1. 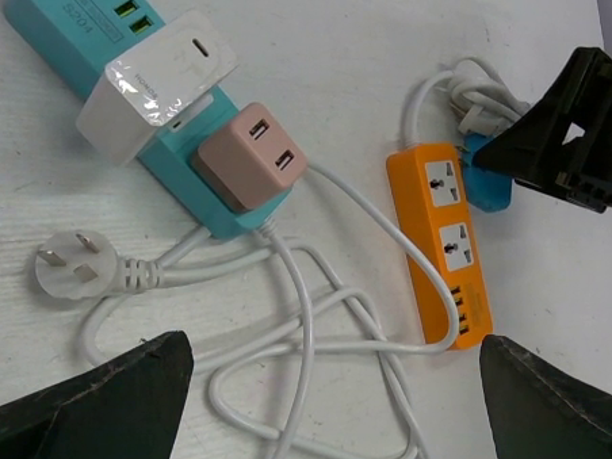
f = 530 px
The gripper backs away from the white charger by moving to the right.
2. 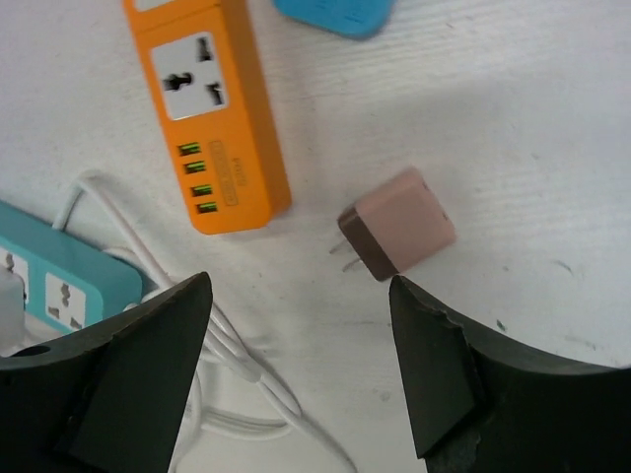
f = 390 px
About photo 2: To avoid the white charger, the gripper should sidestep right.
